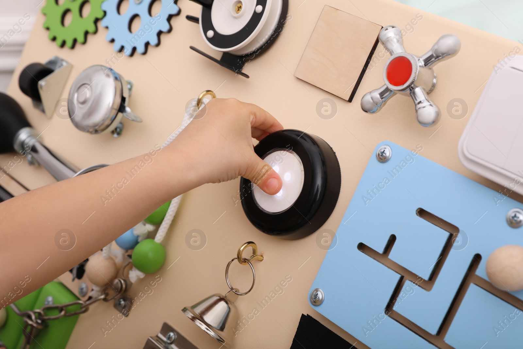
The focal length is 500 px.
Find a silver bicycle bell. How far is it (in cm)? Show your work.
Position in the image: (100, 101)
Opposite edges: (92, 65), (107, 131)
Span in pixels = sqrt((107 - 92)**2 + (131 - 65)**2) = 68 px
Actual span ~ 5.5 cm
Distance = focal length * actual span / span in pixels = 500 * 5.5 / 68 = 40.4 cm
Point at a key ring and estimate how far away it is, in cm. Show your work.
Position in the image: (229, 282)
Opposite edges: (238, 252), (242, 295)
Span in pixels = sqrt((242 - 238)**2 + (295 - 252)**2) = 43 px
Actual span ~ 2.9 cm
Distance = focal length * actual span / span in pixels = 500 * 2.9 / 43 = 33.7 cm
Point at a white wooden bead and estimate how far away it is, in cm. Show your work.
Position in the image: (101, 270)
Opposite edges: (87, 263), (115, 277)
Span in pixels = sqrt((115 - 87)**2 + (277 - 263)**2) = 31 px
Actual span ~ 2.4 cm
Distance = focal length * actual span / span in pixels = 500 * 2.4 / 31 = 38.7 cm
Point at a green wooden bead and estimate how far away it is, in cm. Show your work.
Position in the image: (148, 256)
Opposite edges: (138, 269), (158, 243)
Span in pixels = sqrt((158 - 138)**2 + (269 - 243)**2) = 33 px
Actual span ~ 2.4 cm
Distance = focal length * actual span / span in pixels = 500 * 2.4 / 33 = 36.4 cm
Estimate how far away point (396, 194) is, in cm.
30.8
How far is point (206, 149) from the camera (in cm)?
30.6
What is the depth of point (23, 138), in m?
0.465
